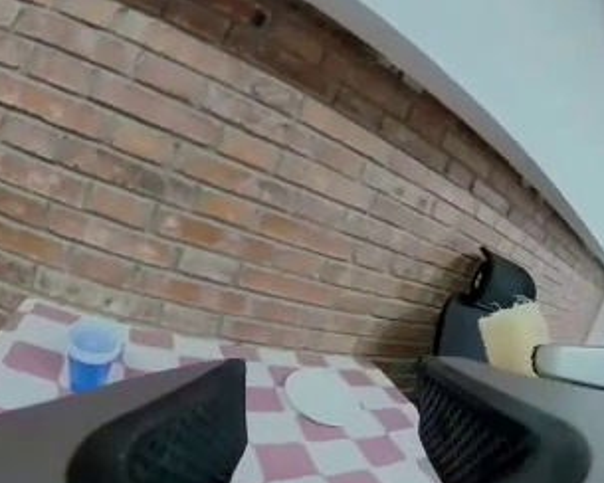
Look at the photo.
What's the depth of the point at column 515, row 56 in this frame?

approximately 56.6 centimetres

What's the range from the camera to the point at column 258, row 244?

approximately 62.5 centimetres

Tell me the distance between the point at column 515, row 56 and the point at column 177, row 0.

approximately 78.3 centimetres

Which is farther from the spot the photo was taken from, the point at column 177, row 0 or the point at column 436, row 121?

the point at column 436, row 121

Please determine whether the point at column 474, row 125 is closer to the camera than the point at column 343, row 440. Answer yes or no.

no

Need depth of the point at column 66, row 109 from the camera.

approximately 43.5 centimetres

